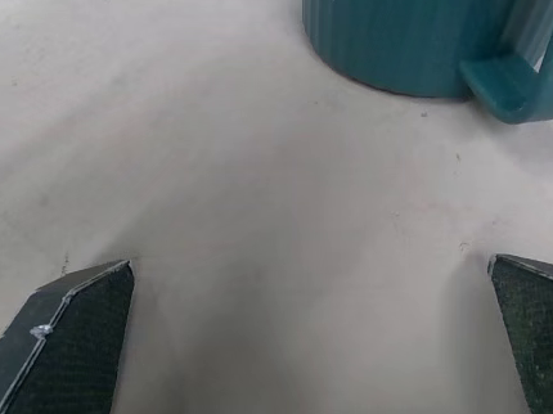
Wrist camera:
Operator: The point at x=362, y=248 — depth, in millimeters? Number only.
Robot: 109
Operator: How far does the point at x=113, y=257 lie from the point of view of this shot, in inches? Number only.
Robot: 4.3
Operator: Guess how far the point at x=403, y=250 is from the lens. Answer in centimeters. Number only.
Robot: 10.9
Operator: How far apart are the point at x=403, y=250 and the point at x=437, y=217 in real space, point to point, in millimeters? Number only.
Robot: 12
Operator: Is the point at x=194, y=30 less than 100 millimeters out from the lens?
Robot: no
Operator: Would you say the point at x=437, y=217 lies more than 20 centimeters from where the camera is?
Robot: no
